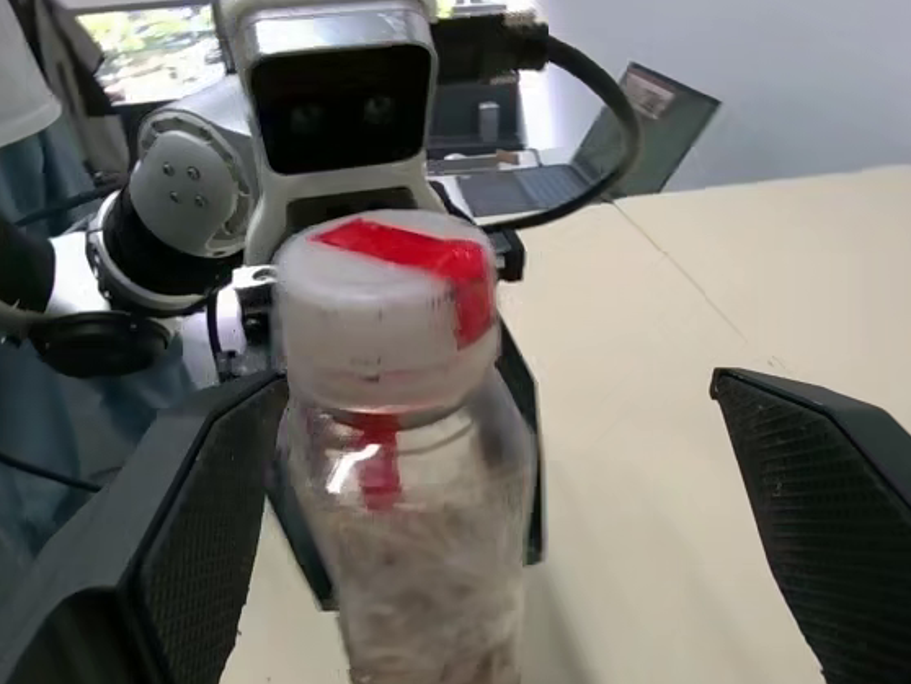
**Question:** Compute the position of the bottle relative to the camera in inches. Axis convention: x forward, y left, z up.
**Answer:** (4.0, 0.2, -0.7)

